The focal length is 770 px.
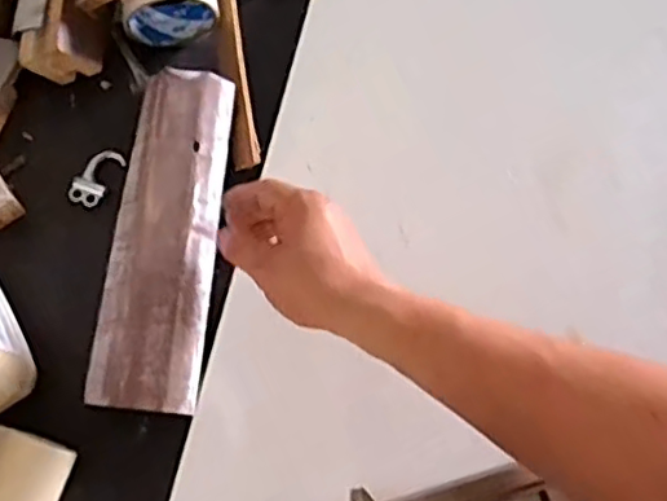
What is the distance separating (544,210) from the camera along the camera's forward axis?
0.682 m

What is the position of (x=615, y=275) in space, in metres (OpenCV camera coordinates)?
(0.239, 0.020, 0.678)

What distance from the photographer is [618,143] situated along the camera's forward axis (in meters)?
0.700

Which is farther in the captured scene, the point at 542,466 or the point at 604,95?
the point at 604,95

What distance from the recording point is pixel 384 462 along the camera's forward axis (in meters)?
0.660

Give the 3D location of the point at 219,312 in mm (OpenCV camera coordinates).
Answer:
(-94, 51, 625)

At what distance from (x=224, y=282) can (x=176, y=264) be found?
1.79 inches

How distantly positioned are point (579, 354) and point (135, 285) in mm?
331

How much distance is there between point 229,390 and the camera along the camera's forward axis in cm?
62.6

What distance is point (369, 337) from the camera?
0.494 m

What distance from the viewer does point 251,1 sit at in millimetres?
716

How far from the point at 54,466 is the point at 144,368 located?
0.326ft

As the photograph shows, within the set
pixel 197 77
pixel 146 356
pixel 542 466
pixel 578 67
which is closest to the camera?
pixel 542 466

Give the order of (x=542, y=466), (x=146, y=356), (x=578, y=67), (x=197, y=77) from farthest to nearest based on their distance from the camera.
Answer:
1. (x=578, y=67)
2. (x=197, y=77)
3. (x=146, y=356)
4. (x=542, y=466)

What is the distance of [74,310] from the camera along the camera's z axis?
653mm

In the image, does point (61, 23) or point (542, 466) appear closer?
point (542, 466)

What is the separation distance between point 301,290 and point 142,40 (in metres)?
0.322

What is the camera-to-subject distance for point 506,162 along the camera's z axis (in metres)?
0.685

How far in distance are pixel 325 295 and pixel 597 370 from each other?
16.4 cm

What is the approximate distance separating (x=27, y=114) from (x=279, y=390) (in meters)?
0.334

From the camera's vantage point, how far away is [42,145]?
2.196 feet

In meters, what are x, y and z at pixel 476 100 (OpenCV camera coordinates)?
(0.126, -0.133, 0.683)

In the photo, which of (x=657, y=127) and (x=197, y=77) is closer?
(x=197, y=77)
